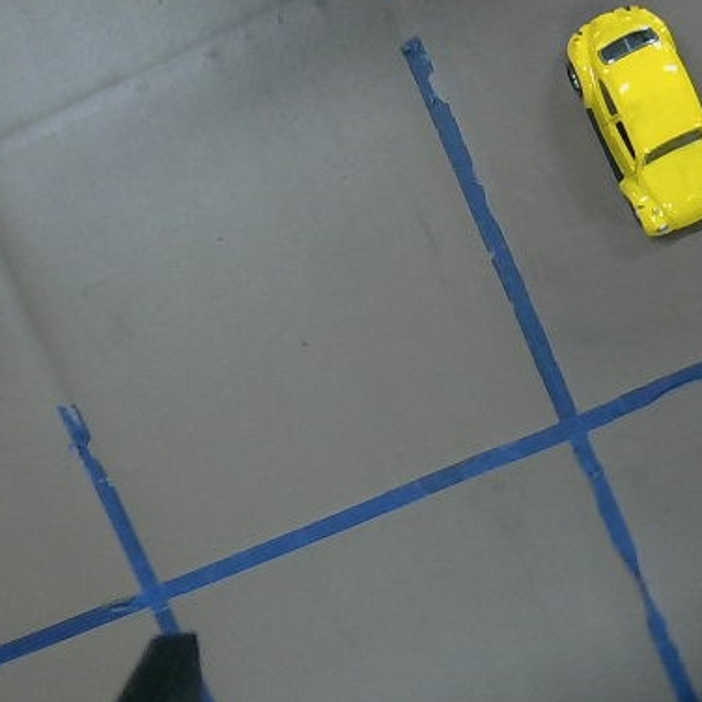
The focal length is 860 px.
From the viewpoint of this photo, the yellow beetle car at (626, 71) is 366 mm away.
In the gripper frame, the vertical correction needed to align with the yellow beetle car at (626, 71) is 151 mm up.
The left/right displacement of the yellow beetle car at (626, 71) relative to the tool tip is 85 mm to the right.
